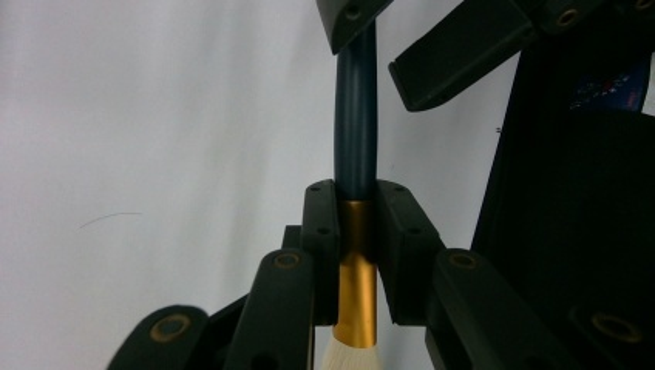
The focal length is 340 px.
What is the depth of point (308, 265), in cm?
6.5
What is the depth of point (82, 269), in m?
0.174
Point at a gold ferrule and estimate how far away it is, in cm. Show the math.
Position in the image: (356, 327)
Opposite edges: (355, 201), (355, 347)
Size in pixels = 347 − 201 = 146 px
True size ≈ 4.0 cm
Depth = focal length × true size / size in pixels = 340 × 4.0 / 146 = 9.3 cm
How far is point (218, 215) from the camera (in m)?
0.180
